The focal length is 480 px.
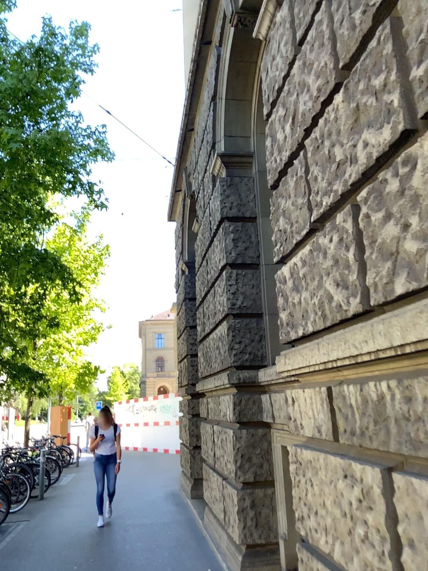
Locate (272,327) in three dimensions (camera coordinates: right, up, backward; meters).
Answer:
(0.54, -0.42, -4.50)

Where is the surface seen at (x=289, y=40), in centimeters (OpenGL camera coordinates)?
(42, 136, -264)

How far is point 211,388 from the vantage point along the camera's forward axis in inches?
189

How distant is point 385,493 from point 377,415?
10.3 inches

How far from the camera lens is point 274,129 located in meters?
2.97

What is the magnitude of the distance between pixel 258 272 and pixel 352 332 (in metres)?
2.91

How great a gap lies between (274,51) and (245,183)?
81.7 inches

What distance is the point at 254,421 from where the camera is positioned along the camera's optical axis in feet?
14.3

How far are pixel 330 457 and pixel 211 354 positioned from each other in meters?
2.77

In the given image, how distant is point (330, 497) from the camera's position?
6.98 ft

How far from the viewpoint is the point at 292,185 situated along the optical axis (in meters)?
2.63

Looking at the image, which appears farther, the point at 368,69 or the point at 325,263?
the point at 325,263

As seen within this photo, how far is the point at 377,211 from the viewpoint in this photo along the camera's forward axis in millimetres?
1714

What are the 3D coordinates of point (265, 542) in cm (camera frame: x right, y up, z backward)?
(45, -230, -424)

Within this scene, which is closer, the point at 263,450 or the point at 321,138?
the point at 321,138

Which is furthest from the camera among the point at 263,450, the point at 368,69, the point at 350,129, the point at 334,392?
the point at 263,450

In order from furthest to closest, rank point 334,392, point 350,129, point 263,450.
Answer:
point 263,450 → point 334,392 → point 350,129

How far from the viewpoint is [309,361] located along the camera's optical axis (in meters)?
2.35

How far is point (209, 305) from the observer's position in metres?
4.95

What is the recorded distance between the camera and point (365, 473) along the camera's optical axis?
1.80 meters

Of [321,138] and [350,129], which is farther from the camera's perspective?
[321,138]

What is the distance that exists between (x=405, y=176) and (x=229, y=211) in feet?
11.2

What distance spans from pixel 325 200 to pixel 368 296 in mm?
587
